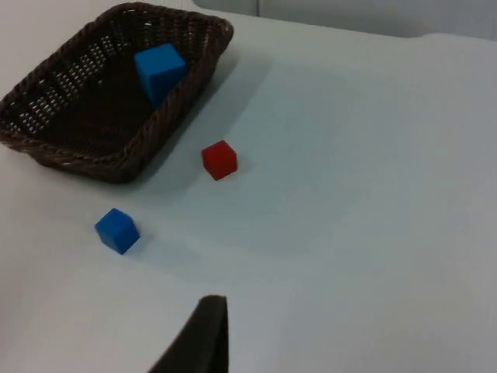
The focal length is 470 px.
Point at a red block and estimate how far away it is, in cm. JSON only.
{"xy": [219, 159], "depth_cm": 51.8}
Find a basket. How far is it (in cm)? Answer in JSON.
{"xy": [78, 155], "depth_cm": 48.1}
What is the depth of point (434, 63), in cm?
65.2
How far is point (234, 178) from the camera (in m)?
0.535
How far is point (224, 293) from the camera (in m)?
0.440
